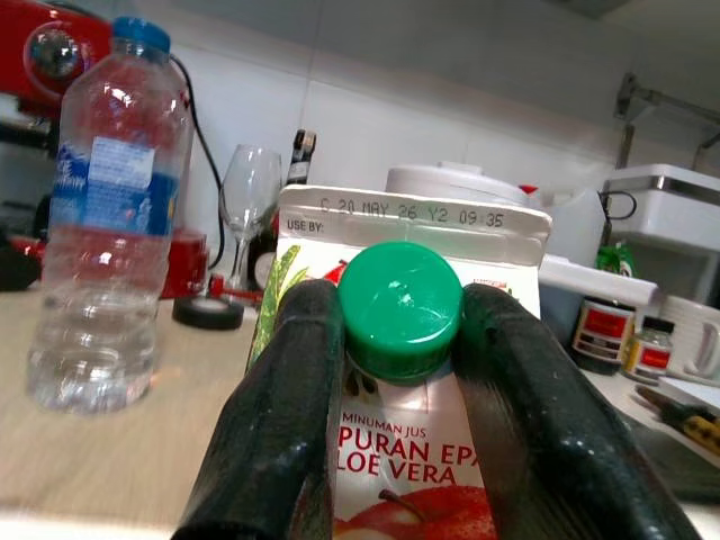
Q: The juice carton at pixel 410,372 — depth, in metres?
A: 0.10 m.
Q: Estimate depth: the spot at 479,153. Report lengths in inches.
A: 32 in.
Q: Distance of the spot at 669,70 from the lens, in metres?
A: 0.87 m.
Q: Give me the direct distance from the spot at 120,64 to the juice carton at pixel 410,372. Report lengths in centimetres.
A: 24 cm.
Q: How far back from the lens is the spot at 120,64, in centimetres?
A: 24 cm.
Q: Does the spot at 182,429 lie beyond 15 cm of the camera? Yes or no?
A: Yes.
